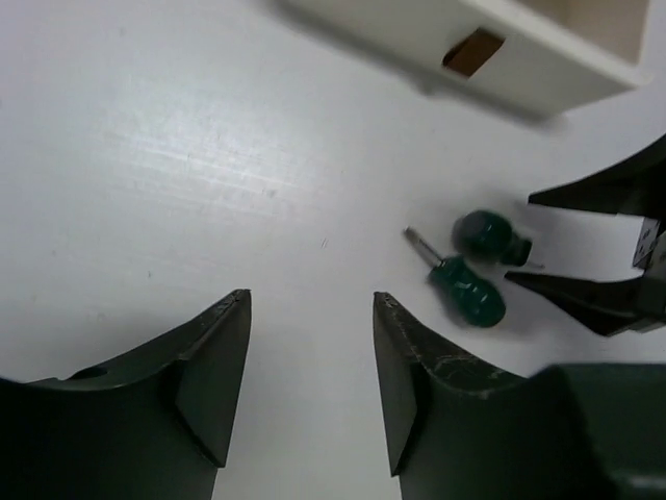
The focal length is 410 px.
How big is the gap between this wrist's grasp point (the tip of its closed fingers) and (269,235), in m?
0.12

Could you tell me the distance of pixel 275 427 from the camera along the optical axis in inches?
10.74

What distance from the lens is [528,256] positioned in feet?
1.04

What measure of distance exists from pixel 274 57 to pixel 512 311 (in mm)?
273

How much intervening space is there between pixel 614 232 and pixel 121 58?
0.43 m

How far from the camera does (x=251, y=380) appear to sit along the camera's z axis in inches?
10.44

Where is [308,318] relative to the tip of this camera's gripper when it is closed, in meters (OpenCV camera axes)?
(-0.006, 0.027, 0.129)

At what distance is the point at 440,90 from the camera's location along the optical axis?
310 millimetres

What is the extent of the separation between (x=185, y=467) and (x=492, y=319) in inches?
10.40

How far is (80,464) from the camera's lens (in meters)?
0.05

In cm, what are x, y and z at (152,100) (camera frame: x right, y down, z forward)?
(-10.1, -9.0, 23.7)

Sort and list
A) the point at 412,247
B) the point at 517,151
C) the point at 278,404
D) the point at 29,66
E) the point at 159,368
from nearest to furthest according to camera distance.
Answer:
the point at 159,368, the point at 29,66, the point at 278,404, the point at 412,247, the point at 517,151

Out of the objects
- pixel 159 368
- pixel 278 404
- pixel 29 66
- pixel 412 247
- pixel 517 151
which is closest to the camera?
pixel 159 368

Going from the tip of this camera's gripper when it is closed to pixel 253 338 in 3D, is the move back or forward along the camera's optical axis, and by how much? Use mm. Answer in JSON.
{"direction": "forward", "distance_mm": 115}

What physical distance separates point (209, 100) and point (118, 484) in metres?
0.23

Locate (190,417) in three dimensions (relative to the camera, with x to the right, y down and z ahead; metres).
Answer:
(-0.028, 0.035, 0.086)

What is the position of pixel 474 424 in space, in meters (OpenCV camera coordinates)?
(0.018, 0.021, 0.049)

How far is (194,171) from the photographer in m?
0.25

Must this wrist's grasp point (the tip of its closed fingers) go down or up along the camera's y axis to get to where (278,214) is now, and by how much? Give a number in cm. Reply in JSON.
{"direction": "up", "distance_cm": 4.3}

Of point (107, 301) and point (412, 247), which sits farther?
point (412, 247)

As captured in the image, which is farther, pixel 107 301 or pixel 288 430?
pixel 288 430

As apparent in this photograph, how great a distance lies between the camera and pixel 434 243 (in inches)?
12.32

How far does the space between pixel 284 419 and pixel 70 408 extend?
24.6 cm

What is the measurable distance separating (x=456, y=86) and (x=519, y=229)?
12.9cm

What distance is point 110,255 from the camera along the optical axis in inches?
9.15

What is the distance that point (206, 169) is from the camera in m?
0.25
